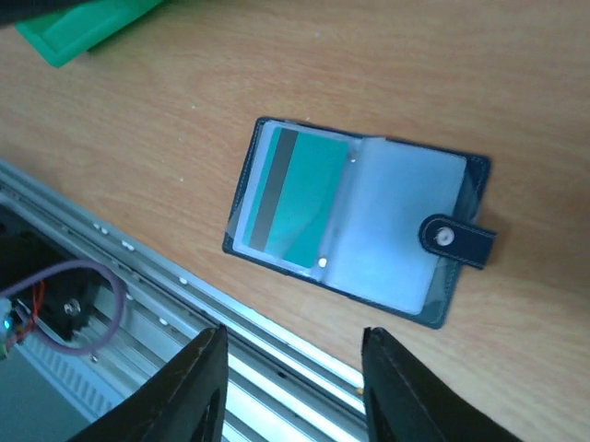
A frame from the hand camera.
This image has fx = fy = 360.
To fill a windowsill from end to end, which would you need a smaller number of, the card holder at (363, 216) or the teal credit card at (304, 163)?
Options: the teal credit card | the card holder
the card holder
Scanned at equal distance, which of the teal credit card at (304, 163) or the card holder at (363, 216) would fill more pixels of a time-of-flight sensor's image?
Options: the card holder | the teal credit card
the card holder
